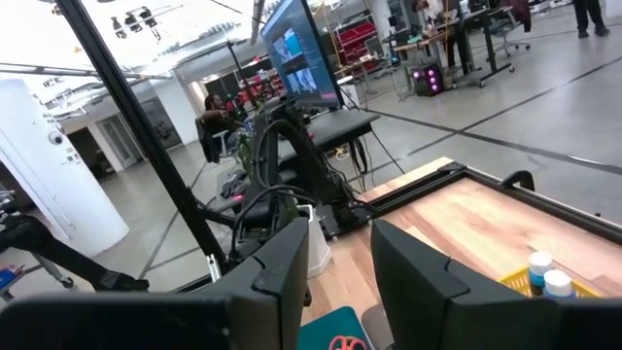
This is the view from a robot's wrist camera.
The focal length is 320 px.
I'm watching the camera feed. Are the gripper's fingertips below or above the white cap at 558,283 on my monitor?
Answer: above
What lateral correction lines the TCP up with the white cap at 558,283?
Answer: 304 mm to the right
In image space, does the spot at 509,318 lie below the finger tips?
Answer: yes
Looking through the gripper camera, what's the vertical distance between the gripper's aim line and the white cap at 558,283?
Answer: 211 mm down
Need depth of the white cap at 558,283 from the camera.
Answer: approx. 398 mm
